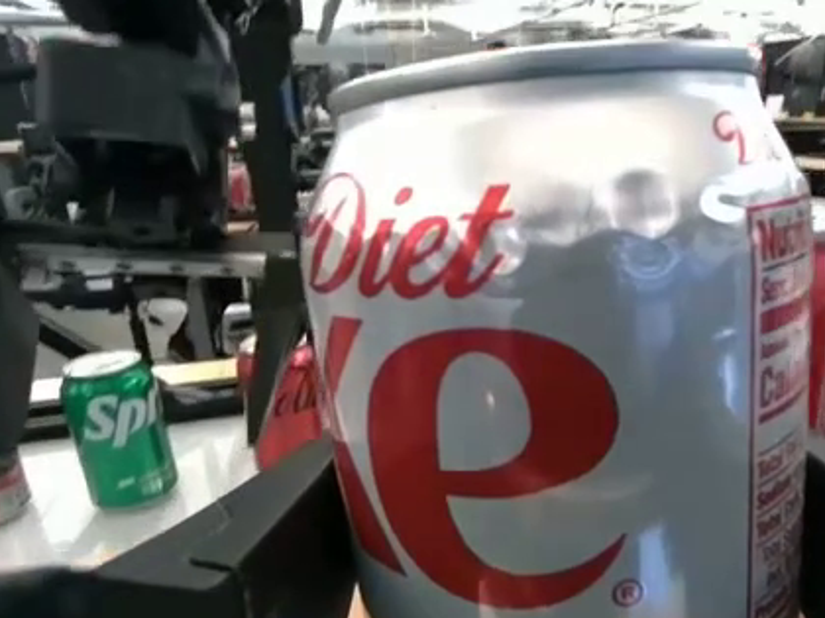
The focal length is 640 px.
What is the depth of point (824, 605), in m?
0.087
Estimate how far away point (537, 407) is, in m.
0.064
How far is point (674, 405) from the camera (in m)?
0.064
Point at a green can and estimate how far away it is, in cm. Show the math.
Pixel: (110, 393)
Edges: (99, 354), (137, 504)
Size in pixels = sqrt((137 - 99)**2 + (504 - 354)**2) = 155 px
Actual size ~ 12.5 cm
Depth = focal length * actual size / size in pixels = 640 * 12.5 / 155 = 51.6 cm
